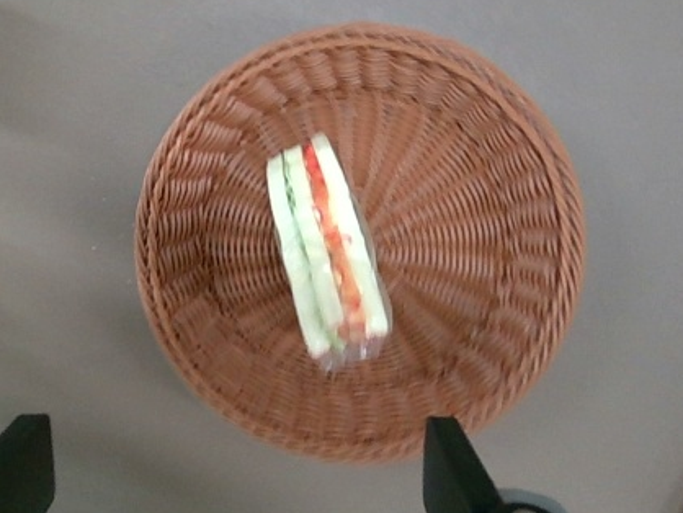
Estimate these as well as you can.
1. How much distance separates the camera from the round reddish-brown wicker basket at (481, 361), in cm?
About 45.6 centimetres
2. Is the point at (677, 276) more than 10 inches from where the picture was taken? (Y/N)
Y
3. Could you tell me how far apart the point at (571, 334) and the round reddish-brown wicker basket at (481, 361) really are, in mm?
About 83 millimetres
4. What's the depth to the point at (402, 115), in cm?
About 44.0 centimetres
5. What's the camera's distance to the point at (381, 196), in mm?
About 445 millimetres
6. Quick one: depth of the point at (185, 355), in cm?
About 43.0 centimetres
